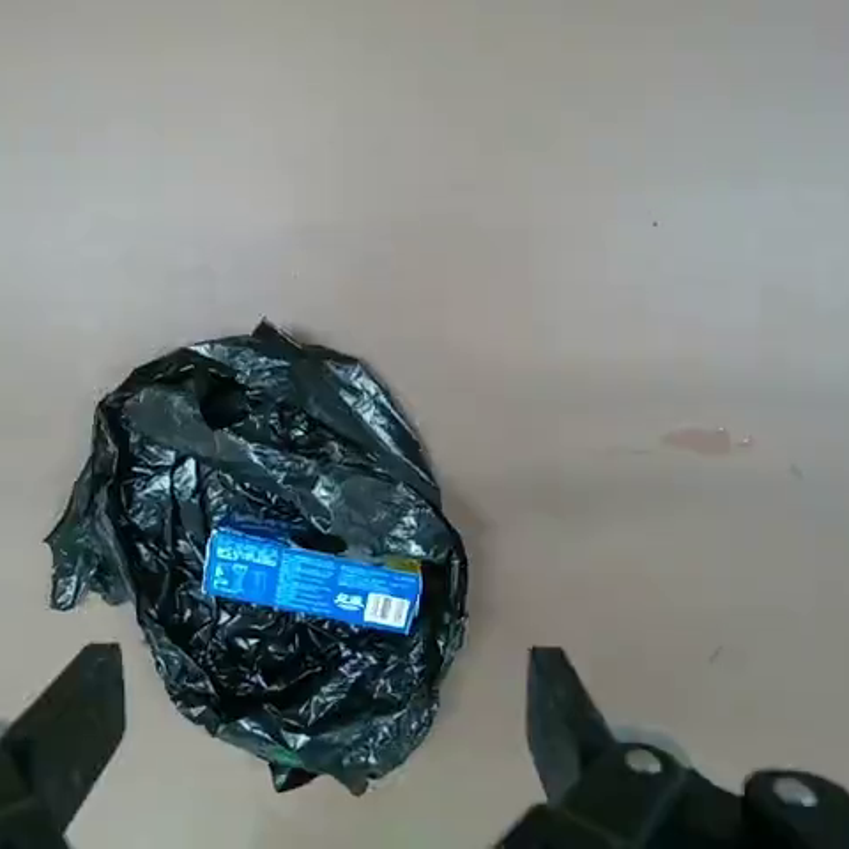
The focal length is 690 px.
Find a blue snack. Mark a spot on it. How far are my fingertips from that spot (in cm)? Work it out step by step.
Where the fingertips would meet: pixel (329, 657), depth ≈ 15.6 cm
Blue snack: pixel (312, 579), depth ≈ 56.3 cm
Forward = object depth − fingertip depth = 56.3 − 15.6 = 40.7 cm
Right of the fingertips ≈ -3.5 cm
Down from the fingertips ≈ 6.8 cm
Straight-line distance = √(forward² + right² + down²) = √(40.7² + (-3.5)² + 6.8²) = 41.4 cm
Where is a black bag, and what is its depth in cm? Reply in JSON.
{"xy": [292, 427], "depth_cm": 51.6}
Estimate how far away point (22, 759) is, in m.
0.106
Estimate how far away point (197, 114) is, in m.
0.554
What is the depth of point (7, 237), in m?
0.572
